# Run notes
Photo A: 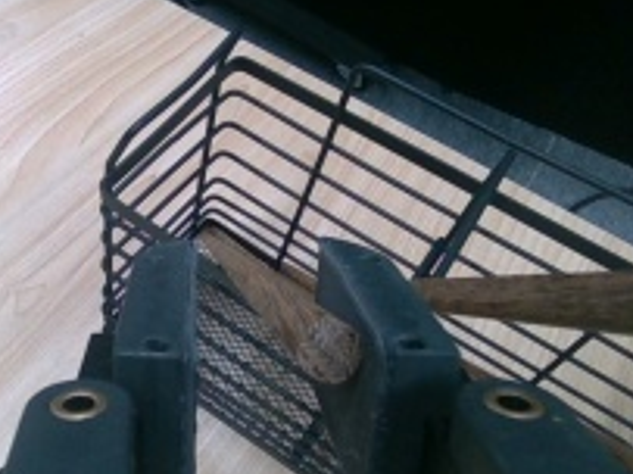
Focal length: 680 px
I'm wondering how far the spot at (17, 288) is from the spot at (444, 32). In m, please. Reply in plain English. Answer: Approximately 0.966 meters.
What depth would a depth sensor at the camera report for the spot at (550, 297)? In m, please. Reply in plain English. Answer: I'd say 0.096 meters.
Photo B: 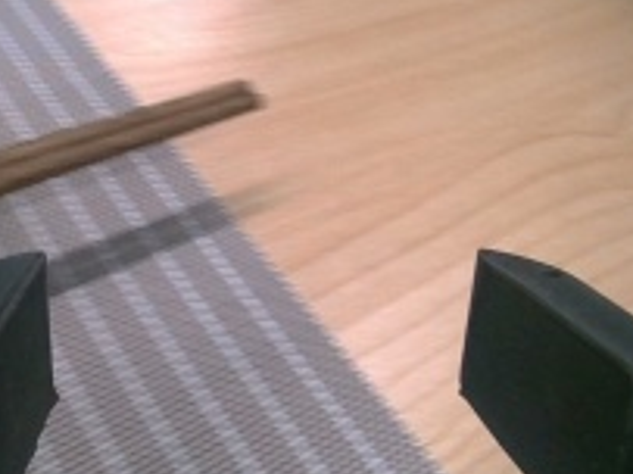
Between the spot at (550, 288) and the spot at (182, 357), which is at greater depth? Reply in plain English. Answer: It would be the spot at (182, 357).
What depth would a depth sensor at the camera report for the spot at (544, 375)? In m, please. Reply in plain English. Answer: About 0.090 meters.
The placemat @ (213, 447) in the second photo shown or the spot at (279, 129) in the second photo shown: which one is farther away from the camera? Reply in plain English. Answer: The spot at (279, 129) in the second photo shown is the farther one.
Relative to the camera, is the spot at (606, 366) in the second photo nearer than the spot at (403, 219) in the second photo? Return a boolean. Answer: True
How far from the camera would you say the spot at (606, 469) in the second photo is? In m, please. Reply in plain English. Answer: It's roughly 0.079 meters from the lens.
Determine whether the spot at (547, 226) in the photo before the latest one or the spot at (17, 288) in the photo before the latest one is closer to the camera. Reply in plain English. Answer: The nearer one is the spot at (547, 226) in the photo before the latest one.
